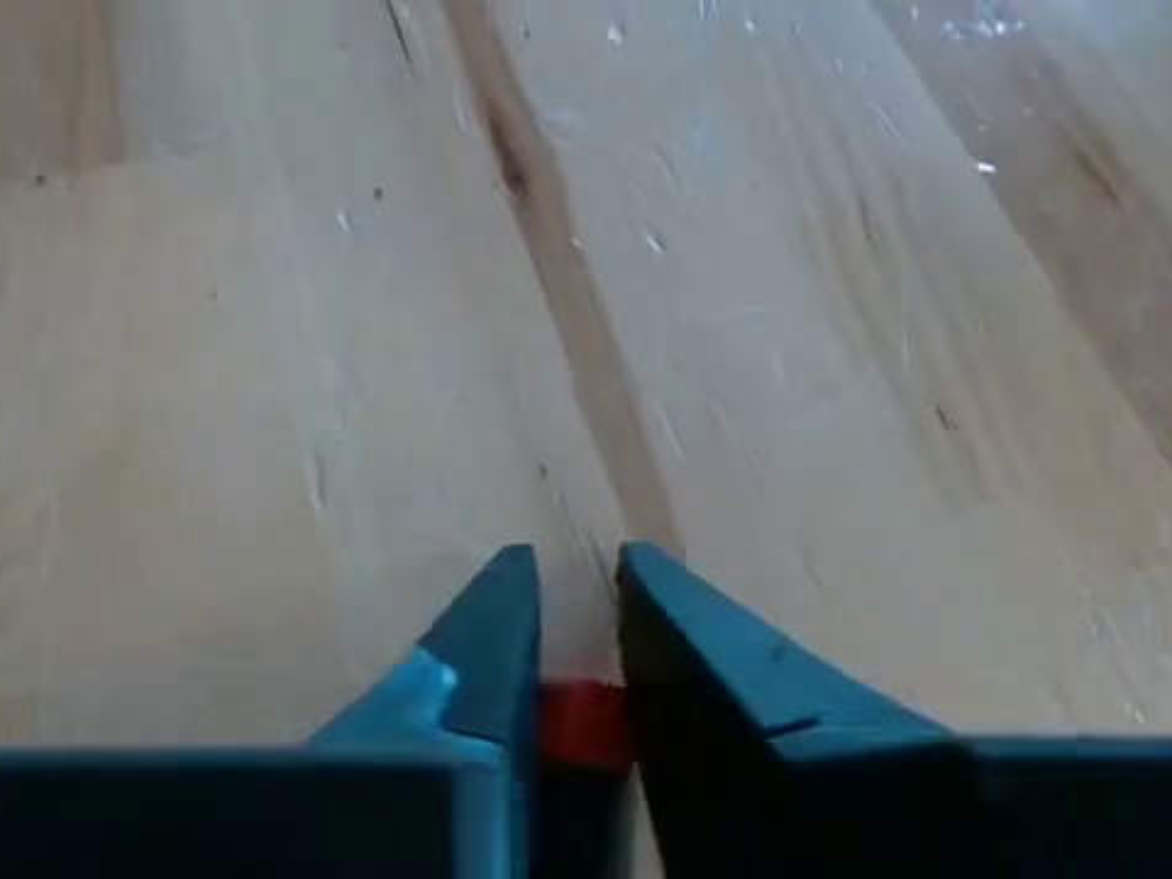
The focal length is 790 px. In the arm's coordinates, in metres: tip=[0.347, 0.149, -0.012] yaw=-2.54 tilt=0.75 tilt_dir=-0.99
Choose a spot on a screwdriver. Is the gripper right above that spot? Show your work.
Screwdriver: at (582, 723)
Spot straight below the gripper: (579, 581)
Offset right in the image ≈ -0.001 m
Offset up in the image ≈ -0.020 m
Image right, in the arm's axes = (cos(yaw), sin(yaw)) = (cos(-2.54), sin(-2.54)) = (-0.824, -0.566)
Image up, in the arm's axes = (-sin(yaw), cos(yaw)) = (0.566, -0.824)
Move = offset right × image right + offset up × image up = -0.001 × (-0.824, -0.566) + (-0.020) × (0.566, -0.824) = (-0.010, 0.017) m
Target = tip + move = (0.347, 0.149) + (-0.010, 0.017) = (0.337, 0.166) m
Distance to move = √((-0.010)² + 0.017²) = 0.01972 m
Lined up (within 0.02 m)? 0.01972 < 0.02, so yes
